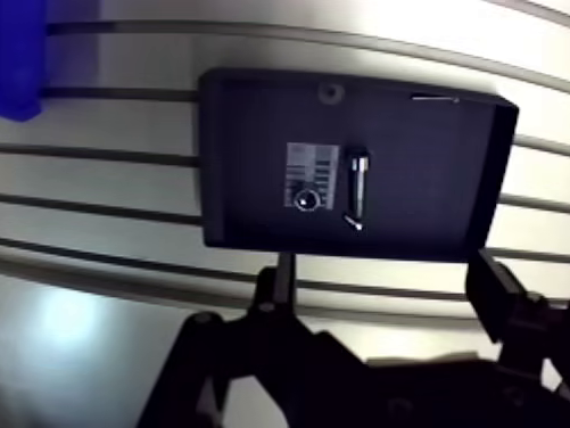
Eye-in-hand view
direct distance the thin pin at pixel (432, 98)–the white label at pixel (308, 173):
10.2 centimeters
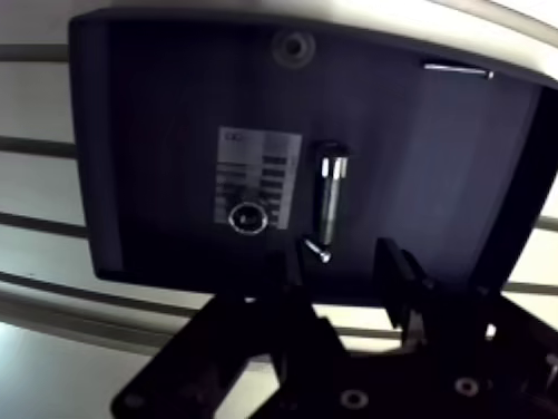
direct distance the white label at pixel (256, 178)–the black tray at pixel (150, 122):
5.4 centimeters
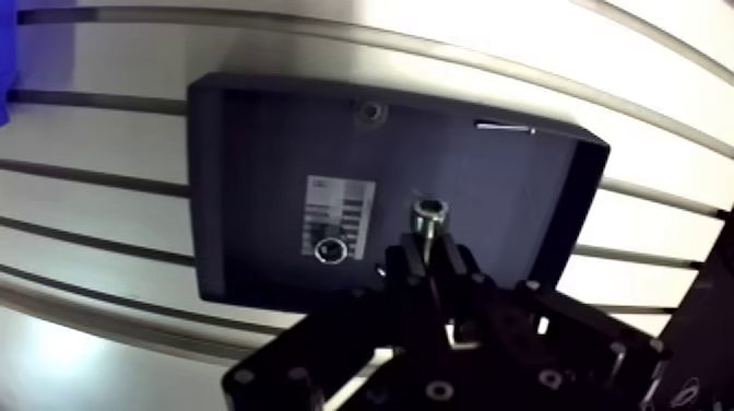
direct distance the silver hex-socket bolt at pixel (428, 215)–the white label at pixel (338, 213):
8.0 centimeters
